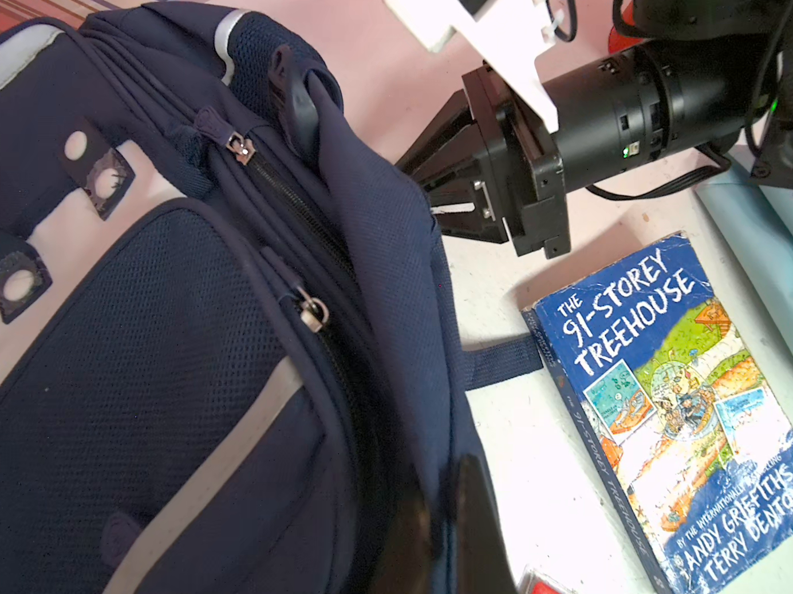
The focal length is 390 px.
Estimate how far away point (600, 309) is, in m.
0.274
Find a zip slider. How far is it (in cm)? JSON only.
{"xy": [210, 124], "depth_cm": 17.3}
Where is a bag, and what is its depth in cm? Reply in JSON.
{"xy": [126, 148], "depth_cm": 18.7}
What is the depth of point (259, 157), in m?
0.162
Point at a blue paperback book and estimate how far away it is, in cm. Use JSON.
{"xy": [714, 482], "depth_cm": 25.0}
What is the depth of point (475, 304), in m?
0.291
